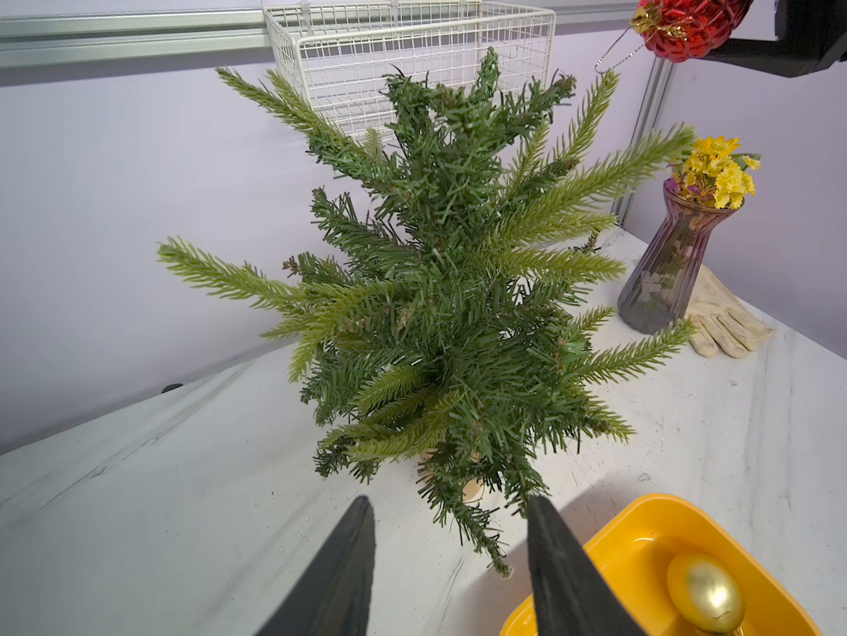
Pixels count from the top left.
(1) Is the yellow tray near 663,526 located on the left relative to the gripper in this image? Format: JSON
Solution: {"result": false}
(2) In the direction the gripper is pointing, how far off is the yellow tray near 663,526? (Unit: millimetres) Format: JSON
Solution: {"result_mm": 169}
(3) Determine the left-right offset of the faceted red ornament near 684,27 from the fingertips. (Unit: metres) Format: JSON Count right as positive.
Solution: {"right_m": 0.126}
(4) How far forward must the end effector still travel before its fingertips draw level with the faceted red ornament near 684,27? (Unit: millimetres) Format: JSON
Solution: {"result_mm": 179}
